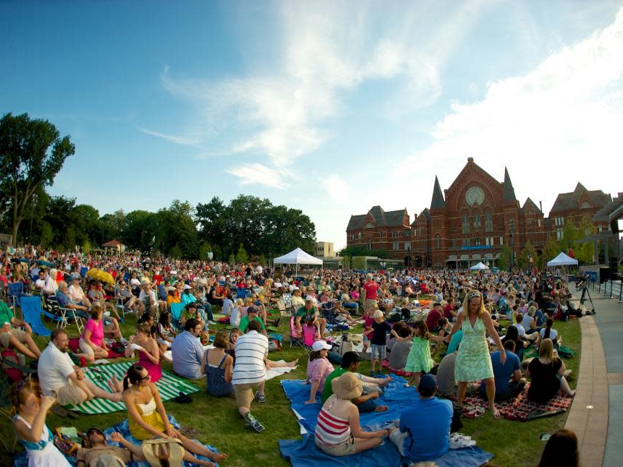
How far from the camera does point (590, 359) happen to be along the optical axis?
7613 mm

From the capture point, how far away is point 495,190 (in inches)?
2683

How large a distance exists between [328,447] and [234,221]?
6255 centimetres

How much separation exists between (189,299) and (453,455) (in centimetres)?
978

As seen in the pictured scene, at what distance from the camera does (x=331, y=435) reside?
4.50 m

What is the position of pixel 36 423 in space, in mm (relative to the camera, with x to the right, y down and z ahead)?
(-2368, 1638, 3477)

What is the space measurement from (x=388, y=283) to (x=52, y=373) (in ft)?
70.1

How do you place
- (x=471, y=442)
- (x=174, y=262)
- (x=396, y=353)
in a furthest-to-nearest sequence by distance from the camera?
(x=174, y=262)
(x=396, y=353)
(x=471, y=442)

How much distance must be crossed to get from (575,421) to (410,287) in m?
18.4

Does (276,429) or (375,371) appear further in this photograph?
(375,371)

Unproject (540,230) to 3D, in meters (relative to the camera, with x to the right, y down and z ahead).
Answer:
(37.99, -0.39, 65.60)

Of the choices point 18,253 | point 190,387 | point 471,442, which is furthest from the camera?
point 18,253

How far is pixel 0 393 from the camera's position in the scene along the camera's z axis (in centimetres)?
479

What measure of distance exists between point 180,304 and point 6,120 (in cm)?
3542

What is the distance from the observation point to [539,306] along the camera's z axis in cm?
1329

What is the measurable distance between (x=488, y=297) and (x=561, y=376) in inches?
476

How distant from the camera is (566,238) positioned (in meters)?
48.7

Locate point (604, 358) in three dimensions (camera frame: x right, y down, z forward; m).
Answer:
(5.65, 2.41, 7.59)

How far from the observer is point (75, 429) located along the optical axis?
4.72 meters

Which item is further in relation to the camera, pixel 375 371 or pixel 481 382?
pixel 375 371

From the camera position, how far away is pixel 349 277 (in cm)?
3173

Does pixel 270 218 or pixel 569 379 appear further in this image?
pixel 270 218

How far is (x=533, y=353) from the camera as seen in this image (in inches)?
351
